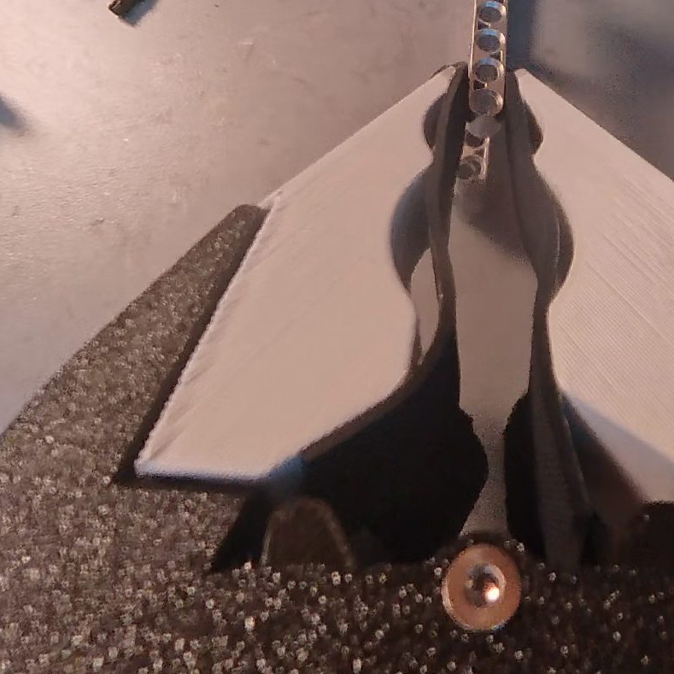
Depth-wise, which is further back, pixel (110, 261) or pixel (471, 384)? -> Pixel (110, 261)
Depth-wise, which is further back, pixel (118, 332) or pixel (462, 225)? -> Pixel (462, 225)
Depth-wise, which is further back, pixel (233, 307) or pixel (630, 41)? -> Pixel (630, 41)
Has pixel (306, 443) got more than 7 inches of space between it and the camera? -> No
